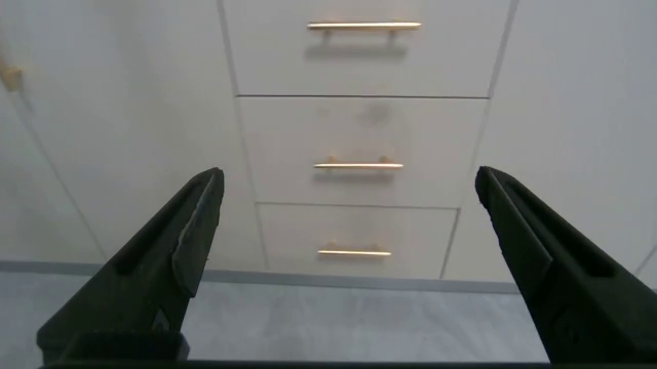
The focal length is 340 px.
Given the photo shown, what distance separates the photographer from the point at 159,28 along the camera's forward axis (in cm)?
49.7

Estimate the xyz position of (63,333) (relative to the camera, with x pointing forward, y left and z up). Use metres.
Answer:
(0.064, 0.051, -0.029)

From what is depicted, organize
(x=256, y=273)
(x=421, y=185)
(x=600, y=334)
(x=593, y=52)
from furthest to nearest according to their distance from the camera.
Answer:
1. (x=256, y=273)
2. (x=421, y=185)
3. (x=593, y=52)
4. (x=600, y=334)

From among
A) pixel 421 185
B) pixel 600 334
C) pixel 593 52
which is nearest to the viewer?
pixel 600 334

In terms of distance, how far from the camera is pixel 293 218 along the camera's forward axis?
723 millimetres

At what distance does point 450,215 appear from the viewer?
27.22 inches

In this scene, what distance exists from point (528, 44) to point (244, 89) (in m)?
0.434

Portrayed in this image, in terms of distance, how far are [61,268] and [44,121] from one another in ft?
1.584

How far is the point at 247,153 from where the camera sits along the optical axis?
0.627 meters

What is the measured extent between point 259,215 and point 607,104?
2.139 ft

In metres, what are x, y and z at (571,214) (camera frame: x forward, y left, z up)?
(0.672, -0.490, -0.062)

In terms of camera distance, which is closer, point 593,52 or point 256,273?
point 593,52

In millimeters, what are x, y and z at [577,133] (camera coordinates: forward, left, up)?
(566, -423, 85)

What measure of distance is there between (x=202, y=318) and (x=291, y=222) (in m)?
0.330

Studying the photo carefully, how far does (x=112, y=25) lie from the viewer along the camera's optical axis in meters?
0.499

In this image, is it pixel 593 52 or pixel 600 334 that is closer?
pixel 600 334

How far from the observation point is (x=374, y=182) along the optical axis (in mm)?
652

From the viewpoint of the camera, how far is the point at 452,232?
72.0 cm

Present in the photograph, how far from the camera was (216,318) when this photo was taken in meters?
0.800

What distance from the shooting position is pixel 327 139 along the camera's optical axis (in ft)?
1.964

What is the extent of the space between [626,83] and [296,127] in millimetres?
520

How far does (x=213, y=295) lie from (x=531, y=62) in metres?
0.827

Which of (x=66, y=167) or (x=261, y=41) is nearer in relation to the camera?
(x=261, y=41)
